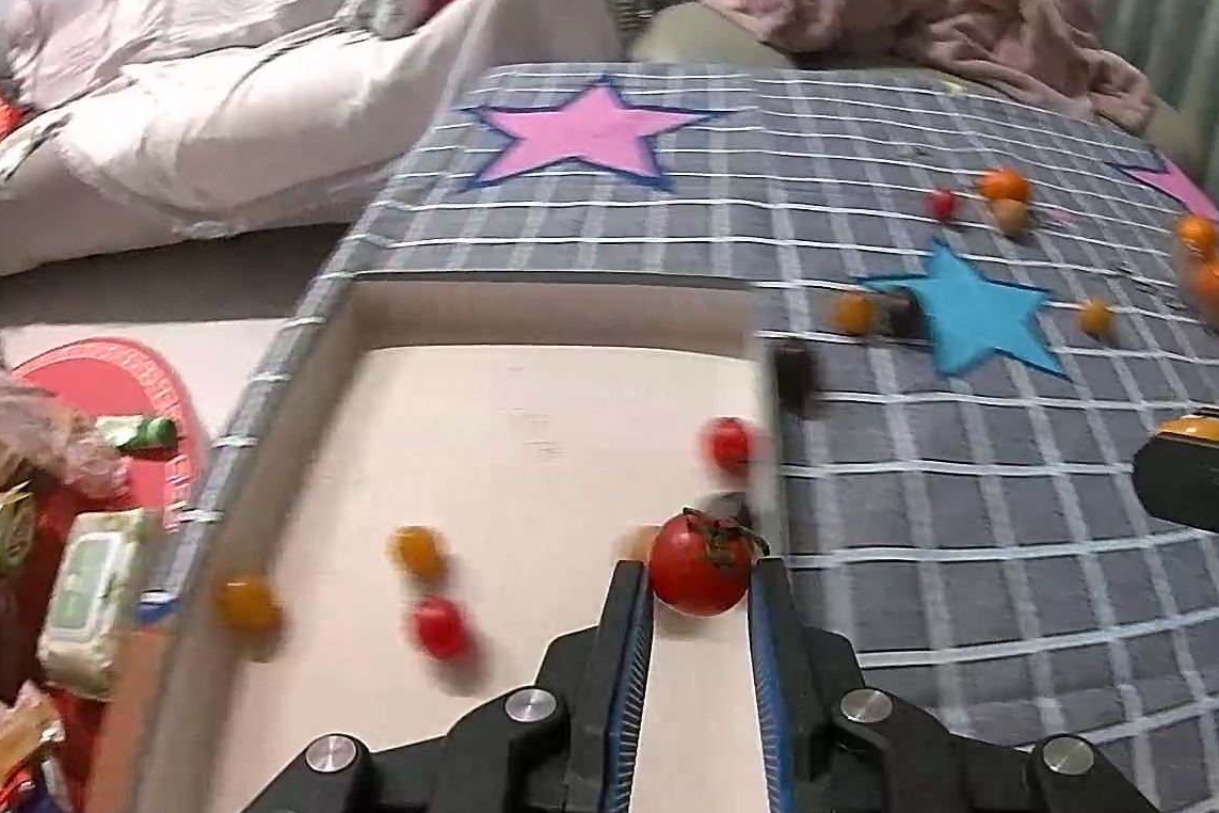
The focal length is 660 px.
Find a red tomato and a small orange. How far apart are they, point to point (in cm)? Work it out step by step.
Red tomato: at (703, 559), depth ≈ 11.4 cm
Small orange: at (1201, 232), depth ≈ 36.1 cm
Offset in the image plane ≈ 39.2 cm
Depth offset = 36.1 - 11.4 = 24.7 cm
Total distance = √(offset in the image plane² + depth offset²) = √(39.2² + 24.7²) = 46.3 cm
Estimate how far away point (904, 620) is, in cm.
22.6
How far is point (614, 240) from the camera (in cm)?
38.2
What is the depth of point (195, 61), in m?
1.077
